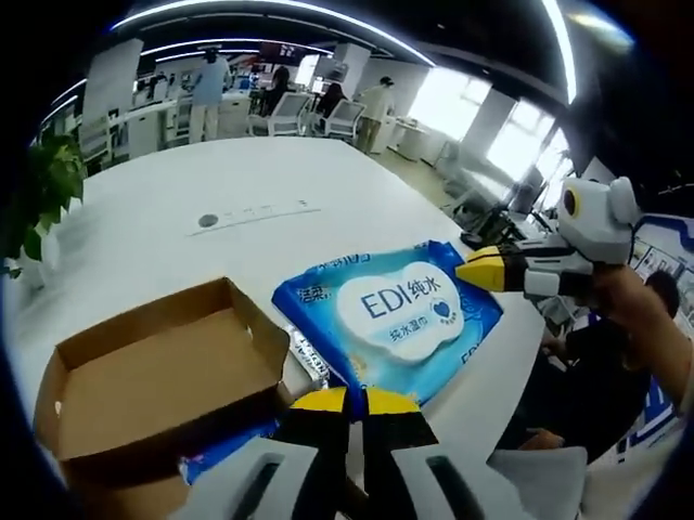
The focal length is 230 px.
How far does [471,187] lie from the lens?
5.878 feet

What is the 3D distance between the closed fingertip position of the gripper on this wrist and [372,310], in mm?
38

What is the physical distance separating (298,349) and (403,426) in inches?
8.49

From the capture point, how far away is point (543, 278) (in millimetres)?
135

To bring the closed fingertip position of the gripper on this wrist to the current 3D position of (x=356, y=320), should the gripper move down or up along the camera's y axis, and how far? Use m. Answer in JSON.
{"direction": "up", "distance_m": 0.028}

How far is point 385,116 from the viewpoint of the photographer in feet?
8.76

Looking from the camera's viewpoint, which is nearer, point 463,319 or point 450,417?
point 463,319

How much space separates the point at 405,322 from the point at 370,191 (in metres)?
0.57

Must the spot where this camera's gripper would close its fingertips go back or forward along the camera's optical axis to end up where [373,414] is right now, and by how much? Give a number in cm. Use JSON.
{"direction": "back", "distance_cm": 4.6}

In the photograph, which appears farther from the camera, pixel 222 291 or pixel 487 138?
pixel 487 138

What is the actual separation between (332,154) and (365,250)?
0.56 metres

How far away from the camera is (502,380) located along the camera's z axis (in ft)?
1.08

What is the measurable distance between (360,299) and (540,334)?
61.5cm

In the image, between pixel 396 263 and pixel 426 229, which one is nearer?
pixel 396 263

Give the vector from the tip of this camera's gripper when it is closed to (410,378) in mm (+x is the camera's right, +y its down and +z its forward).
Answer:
(34, 8, 2)

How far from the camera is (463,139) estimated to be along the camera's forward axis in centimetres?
336.9

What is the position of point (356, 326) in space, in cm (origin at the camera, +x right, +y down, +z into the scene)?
(-0.1, 2.6, 13.0)

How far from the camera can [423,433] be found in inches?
2.54

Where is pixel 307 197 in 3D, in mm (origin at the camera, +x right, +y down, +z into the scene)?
(-118, -198, 505)

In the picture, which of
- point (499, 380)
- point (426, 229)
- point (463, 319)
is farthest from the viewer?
point (426, 229)

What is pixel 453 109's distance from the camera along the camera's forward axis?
10.573 feet

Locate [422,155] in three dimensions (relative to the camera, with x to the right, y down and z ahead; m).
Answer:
(1.303, -2.540, 3.962)

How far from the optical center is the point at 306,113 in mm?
2156

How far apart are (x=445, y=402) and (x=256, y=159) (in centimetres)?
76.1

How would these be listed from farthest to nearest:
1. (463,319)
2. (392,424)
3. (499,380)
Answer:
(499,380)
(463,319)
(392,424)

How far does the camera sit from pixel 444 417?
0.846ft

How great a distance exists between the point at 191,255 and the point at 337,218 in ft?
1.01
